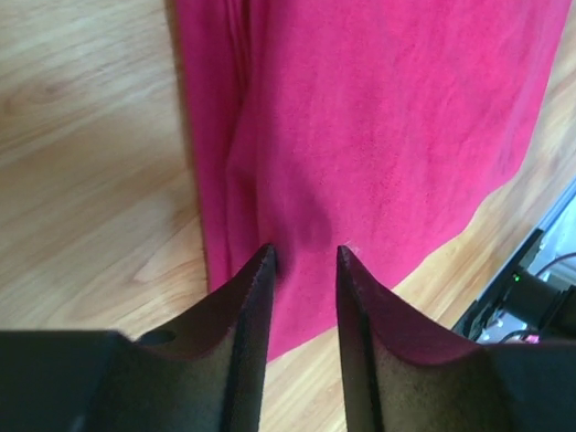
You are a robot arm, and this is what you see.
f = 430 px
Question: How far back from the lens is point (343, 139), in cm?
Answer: Roughly 14.0 centimetres.

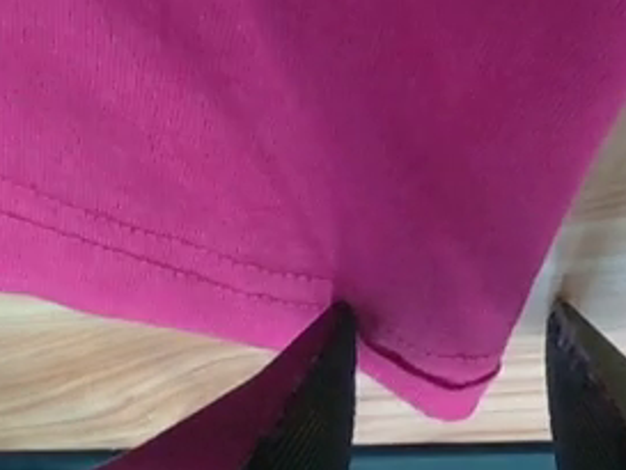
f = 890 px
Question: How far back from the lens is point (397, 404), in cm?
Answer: Roughly 17.8 centimetres.

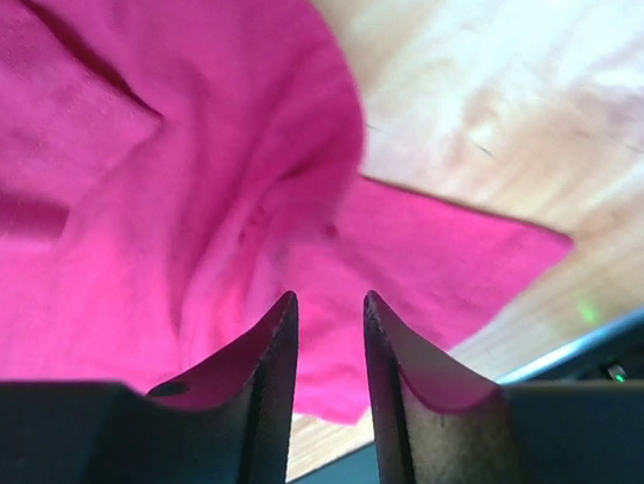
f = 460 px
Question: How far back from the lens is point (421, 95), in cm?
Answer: Roughly 14.5 centimetres.

